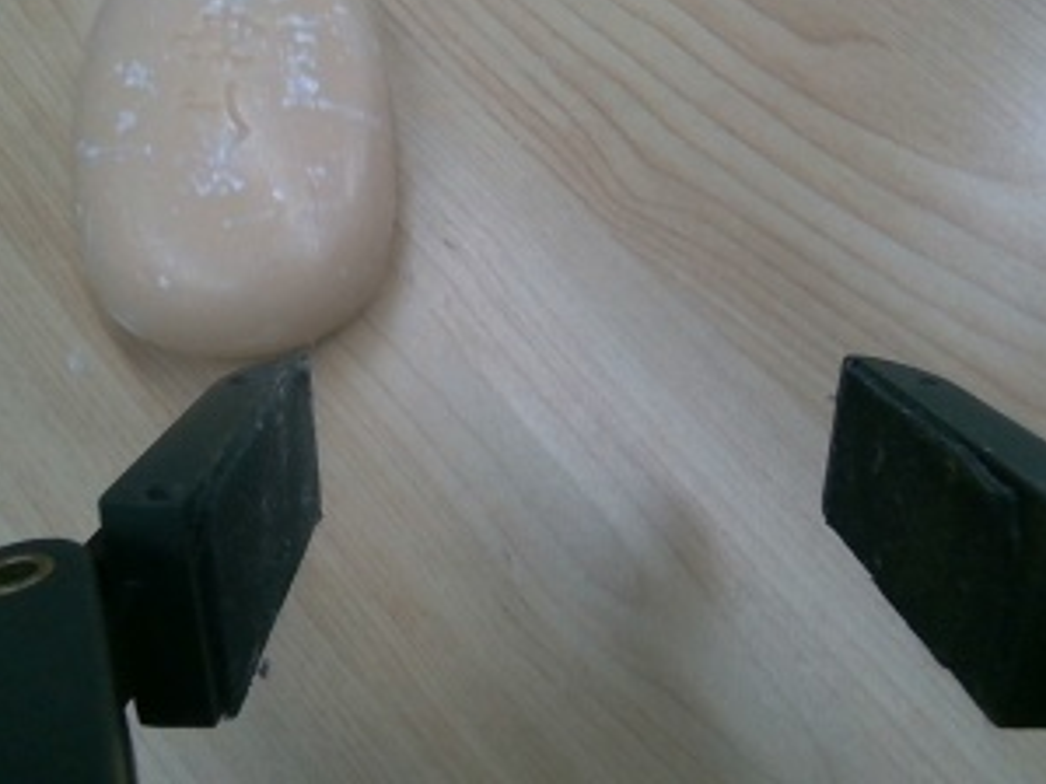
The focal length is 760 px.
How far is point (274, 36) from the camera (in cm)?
13.7
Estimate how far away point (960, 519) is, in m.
0.072
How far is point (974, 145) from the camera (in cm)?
16.8
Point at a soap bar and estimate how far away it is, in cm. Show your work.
Pixel: (232, 106)
Edges: (75, 150), (390, 150)
Size in the image = 390 - 75 = 315 px
True size ~ 5.4 cm
Distance from the camera = focal length * true size / size in the image = 760 * 5.4 / 315 = 13.0 cm
